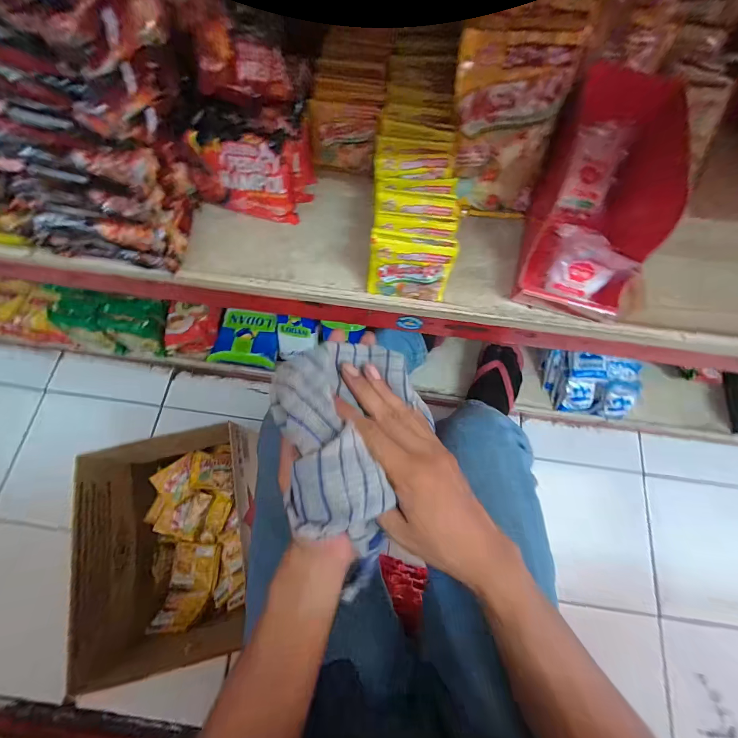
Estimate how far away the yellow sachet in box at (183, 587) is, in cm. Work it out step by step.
Opposite edges: (202, 544), (173, 633)
Physical size ≈ 17.6 cm
Size in pixels = √((202 - 173)² + (633 - 544)²) = 94 px
Focal length ≈ 330 px
Distance = focal length × physical size / size in pixels = 330 × 17.6 / 94 = 61.8 cm
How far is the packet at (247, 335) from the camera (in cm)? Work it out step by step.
Opposite edges: (210, 350), (277, 359)
Physical size ≈ 15.1 cm
Size in pixels = √((277 - 210)² + (359 - 350)²) = 68 px
Distance = focal length × physical size / size in pixels = 330 × 15.1 / 68 = 73.3 cm
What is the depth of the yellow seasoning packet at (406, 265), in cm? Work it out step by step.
Opposite edges: (368, 260), (451, 271)
Physical size ≈ 9.1 cm
Size in pixels = √((451 - 368)² + (271 - 260)²) = 84 px
Distance = focal length × physical size / size in pixels = 330 × 9.1 / 84 = 35.8 cm
